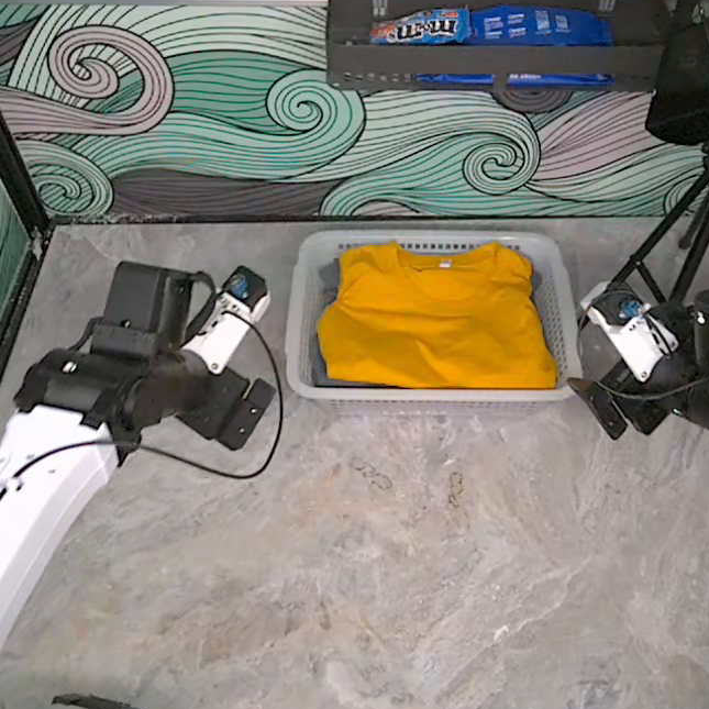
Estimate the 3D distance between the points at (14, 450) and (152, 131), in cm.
73.9
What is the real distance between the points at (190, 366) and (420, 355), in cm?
37.5
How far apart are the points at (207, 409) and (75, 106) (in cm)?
61.0
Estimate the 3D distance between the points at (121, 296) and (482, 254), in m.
0.562
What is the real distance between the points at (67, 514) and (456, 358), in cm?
56.7
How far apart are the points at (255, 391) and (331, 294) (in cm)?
34.6
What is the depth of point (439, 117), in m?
1.150
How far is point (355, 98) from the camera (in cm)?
112.2
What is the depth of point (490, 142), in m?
1.179
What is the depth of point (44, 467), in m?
0.492
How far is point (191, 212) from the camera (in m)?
1.265
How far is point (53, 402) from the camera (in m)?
0.532
